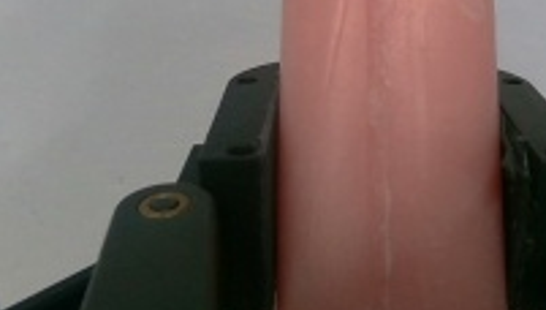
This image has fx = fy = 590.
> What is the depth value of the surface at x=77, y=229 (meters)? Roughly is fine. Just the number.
0.14
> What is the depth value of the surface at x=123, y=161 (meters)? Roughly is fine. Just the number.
0.14
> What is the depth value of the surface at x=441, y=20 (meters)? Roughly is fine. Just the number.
0.07
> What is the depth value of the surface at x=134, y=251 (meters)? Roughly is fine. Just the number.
0.07
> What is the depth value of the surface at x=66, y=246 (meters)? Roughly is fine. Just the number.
0.14
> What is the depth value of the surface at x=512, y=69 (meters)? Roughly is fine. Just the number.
0.14
